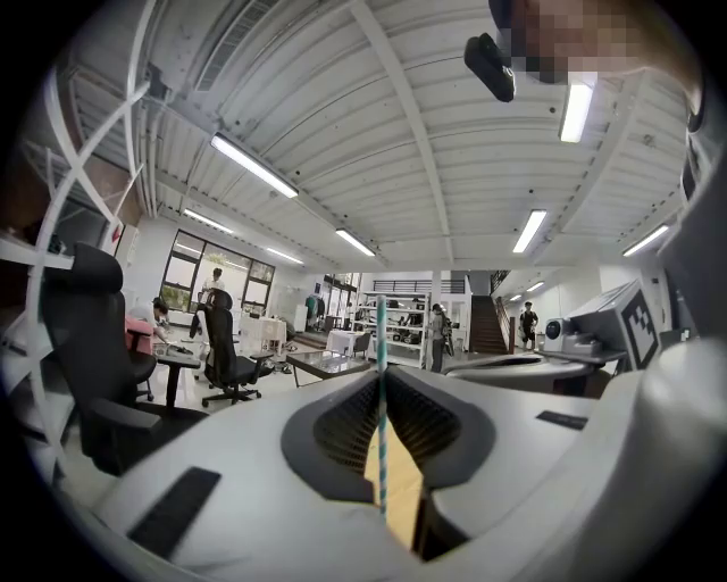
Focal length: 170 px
Guess how far the spot at pixel x=314, y=355 is from the lens. Give it in meters.
=> 1.59m
The spot at pixel x=303, y=314 to the spot at pixel x=429, y=201, how far? Give it in meters.
=> 4.43m
Determine whether the spot at pixel x=249, y=149 or the spot at pixel x=478, y=307 is closer to the camera.
=> the spot at pixel x=249, y=149
Hey, which is nearer the camera, the spot at pixel x=408, y=359 or the spot at pixel x=519, y=209?
=> the spot at pixel x=519, y=209
Which one is deeper in the image, the spot at pixel x=429, y=201 or the spot at pixel x=303, y=314?
=> the spot at pixel x=303, y=314
what's the real distance the spot at pixel x=408, y=359 to the spot at pixel x=314, y=355
Give it in meters.
=> 2.68m
